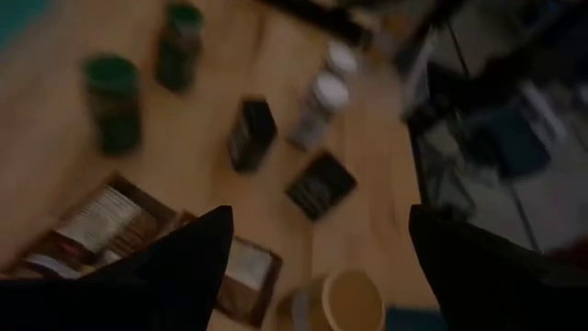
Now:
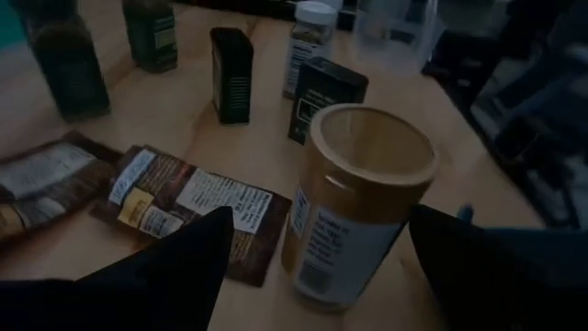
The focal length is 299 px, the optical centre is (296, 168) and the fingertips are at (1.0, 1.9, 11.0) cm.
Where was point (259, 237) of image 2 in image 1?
[260, 293]
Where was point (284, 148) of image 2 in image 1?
[281, 203]
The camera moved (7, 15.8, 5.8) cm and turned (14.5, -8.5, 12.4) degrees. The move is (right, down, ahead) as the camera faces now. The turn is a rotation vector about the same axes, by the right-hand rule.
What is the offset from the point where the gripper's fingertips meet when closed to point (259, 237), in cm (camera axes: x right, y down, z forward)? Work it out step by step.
In image 1: (260, 293)
Lens distortion: small
Without the rotation = (260, 293) rotated by (-14.5, 8.5, -12.4) degrees = (343, 395)
Shift in y = 395 - 237 = 158 px
Pixels from centre = 395 - 168 = 227 px
Depth = (focal length · move down - pixels from centre · move ahead) / shift = (299 · 15.8 - 227 · 5.8) / 158 = (4724.2 - 1316.6) / 158 = 3407.6 / 158 = 21.6 cm
Right of the camera = (x - centre x) · depth / focal length = (259 - 296) · 21.6 / 299 = -2.7 cm
Down from the camera = (y - centre y) · depth / focal length = (237 - 168) · 21.6 / 299 = 5.0 cm
Offset = (right, down, depth) - fingertips = (-2.7, 5.0, 21.6) - (1.0, 1.9, 11.0) = (-3.7, 3.1, 10.6) cm
Would the fingertips close on that exact spot? no
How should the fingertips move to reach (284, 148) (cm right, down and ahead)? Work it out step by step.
In image 1: (281, 203)
Lens distortion: small
Without the rotation = (281, 203) rotated by (-14.5, 8.5, -12.4) degrees = (343, 281)
Shift in y = 281 - 148 = 133 px
Pixels from centre = 281 - 168 = 113 px
Depth = (focal length · move down - pixels from centre · move ahead) / shift = (299 · 15.8 - 113 · 5.8) / 133 = (4724.2 - 655.4) / 133 = 4068.8 / 133 = 30.6 cm
Right of the camera = (x - centre x) · depth / focal length = (284 - 296) · 30.6 / 299 = -1.2 cm
Down from the camera = (y - centre y) · depth / focal length = (148 - 168) · 30.6 / 299 = -2.0 cm
Offset = (right, down, depth) - fingertips = (-1.2, -2.0, 30.6) - (1.0, 1.9, 11.0) = (-2.2, -3.9, 19.6) cm
Would the fingertips close on that exact spot? no
